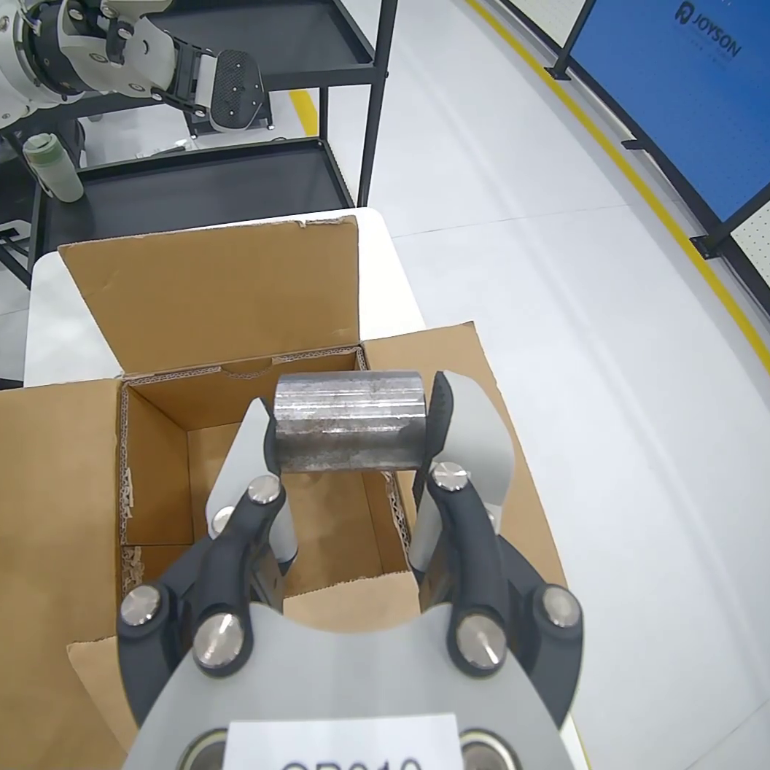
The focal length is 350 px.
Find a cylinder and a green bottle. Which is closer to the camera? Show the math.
Cylinder: at (348, 421), depth ~ 11.1 cm
Green bottle: at (51, 170), depth ~ 75.7 cm
Compare the depths: 11.1 < 75.7
Closer: cylinder
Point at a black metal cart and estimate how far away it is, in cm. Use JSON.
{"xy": [201, 182], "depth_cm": 88.7}
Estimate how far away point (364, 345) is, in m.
0.351
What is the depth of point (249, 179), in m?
0.906
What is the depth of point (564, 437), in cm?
115.7
